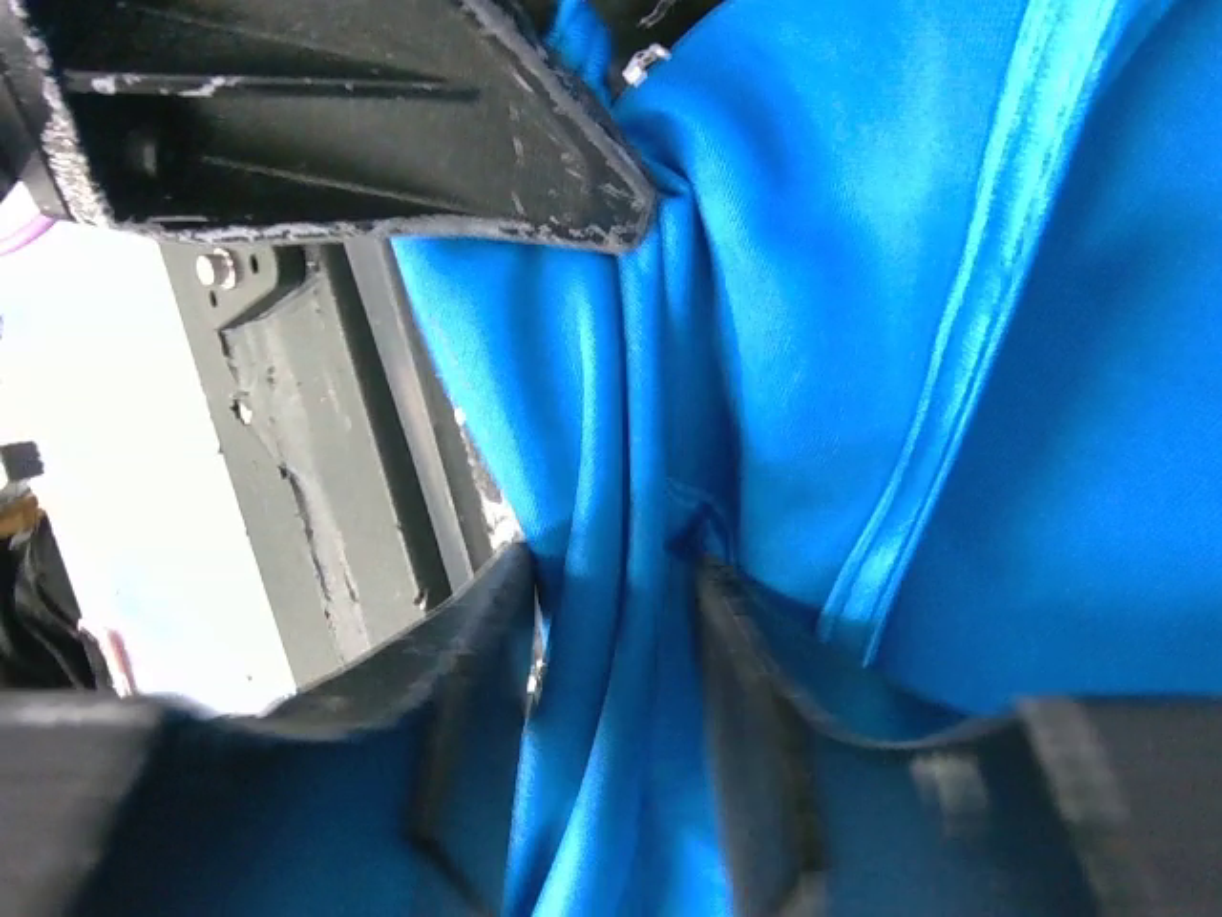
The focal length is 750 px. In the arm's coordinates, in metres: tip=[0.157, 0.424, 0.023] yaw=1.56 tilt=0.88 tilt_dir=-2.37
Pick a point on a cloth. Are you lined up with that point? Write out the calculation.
Cloth: pixel (898, 363)
Where the gripper would land if lowered vertically: (653, 543)
Gap right in the picture ≈ 0.053 m
Gap up in the picture ≈ 0.045 m
Picture right, in the arm's axes = (cos(yaw), sin(yaw)) = (cos(1.56), sin(1.56)) = (0.011, 1.000)
Picture up, in the arm's axes = (-sin(yaw), cos(yaw)) = (-1.000, 0.011)
Move = gap right · picture right + gap up · picture up = 0.053 · (0.011, 1.000) + 0.045 · (-1.000, 0.011) = (-0.044, 0.053) m
Target = tip + move = (0.157, 0.424) + (-0.044, 0.053) = (0.113, 0.477) m
Distance to move = √((-0.044)² + 0.053²) = 0.069 m
Lined up (within 0.02 m)? 0.069 ≥ 0.02, so no
